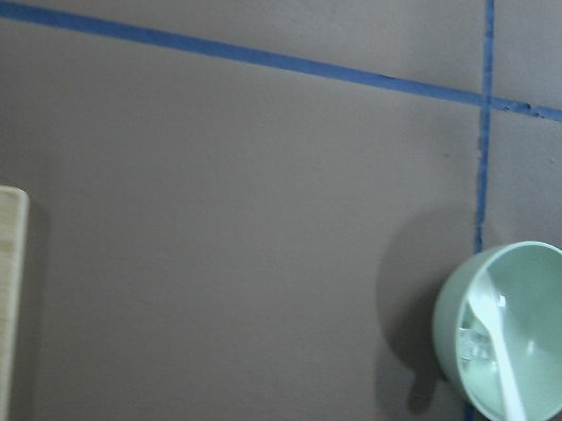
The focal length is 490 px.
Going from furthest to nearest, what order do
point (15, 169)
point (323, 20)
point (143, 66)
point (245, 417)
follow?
point (323, 20), point (245, 417), point (143, 66), point (15, 169)

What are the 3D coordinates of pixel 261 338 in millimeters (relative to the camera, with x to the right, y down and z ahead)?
(-13, 89, 338)

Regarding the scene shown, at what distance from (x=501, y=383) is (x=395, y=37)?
0.278 meters

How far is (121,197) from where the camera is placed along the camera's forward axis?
0.305 meters

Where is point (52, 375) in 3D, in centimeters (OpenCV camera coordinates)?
(-13.6, 9.9, 28.7)

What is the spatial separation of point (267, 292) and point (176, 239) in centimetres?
7.3

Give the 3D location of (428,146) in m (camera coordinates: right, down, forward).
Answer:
(0.116, -0.050, 0.395)

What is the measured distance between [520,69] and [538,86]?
0.081 ft

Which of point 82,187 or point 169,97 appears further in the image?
point 169,97

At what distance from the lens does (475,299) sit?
1.300 feet

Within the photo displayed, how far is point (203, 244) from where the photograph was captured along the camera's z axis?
12.74 inches

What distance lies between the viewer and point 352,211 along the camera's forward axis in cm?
36.7

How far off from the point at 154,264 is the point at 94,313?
4.7 cm

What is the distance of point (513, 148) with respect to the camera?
16.88 inches

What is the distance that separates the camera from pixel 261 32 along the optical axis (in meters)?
0.342

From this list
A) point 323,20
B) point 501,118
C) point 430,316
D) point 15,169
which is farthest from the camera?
point 501,118

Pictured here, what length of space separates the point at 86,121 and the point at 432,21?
27.4 centimetres

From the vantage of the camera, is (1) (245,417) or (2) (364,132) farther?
(2) (364,132)

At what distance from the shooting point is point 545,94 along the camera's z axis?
44.4 centimetres

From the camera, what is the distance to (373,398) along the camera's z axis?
0.372 metres

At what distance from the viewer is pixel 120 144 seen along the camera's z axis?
305mm

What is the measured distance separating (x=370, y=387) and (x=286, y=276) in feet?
0.363

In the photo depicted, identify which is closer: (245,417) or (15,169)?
(15,169)
